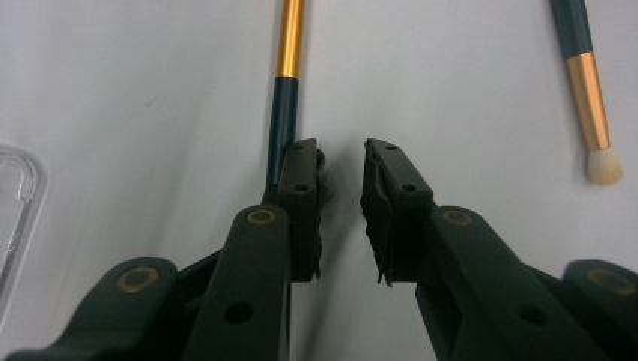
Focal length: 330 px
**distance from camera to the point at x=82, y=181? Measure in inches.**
Roughly 4.0 in.

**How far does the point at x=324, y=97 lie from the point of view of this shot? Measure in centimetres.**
Roughly 10.9 cm.

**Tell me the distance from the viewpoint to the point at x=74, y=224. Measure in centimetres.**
Roughly 10.2 cm.

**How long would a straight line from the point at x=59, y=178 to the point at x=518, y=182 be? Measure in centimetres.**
Roughly 15.5 cm.

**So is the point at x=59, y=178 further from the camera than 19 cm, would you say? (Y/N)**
N.

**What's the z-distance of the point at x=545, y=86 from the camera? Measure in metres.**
Roughly 0.118 m.

